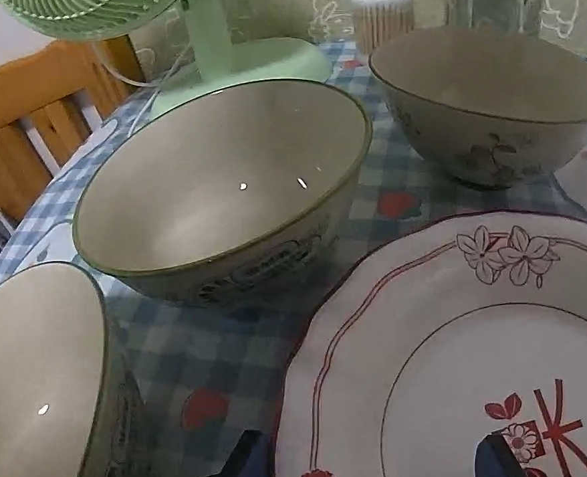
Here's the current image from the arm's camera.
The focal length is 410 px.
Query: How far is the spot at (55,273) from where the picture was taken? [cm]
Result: 13.5 cm
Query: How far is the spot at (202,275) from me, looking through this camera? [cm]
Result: 12.2 cm
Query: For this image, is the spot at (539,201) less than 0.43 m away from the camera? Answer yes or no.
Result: yes
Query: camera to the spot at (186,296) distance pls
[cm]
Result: 13.5 cm
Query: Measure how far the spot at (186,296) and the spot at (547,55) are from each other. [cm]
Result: 23.0 cm
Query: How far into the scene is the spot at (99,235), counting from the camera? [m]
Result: 0.159 m
